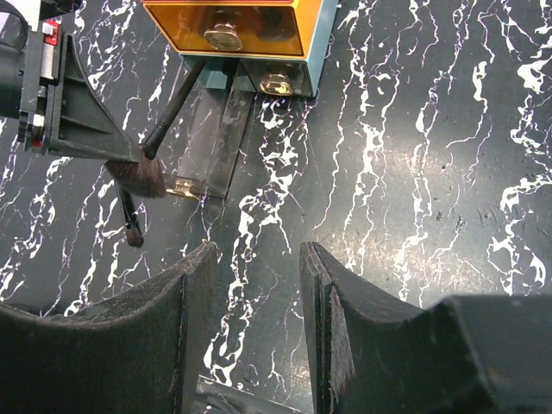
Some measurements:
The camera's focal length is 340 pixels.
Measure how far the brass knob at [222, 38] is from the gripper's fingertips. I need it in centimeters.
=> The gap is 27.9 cm.
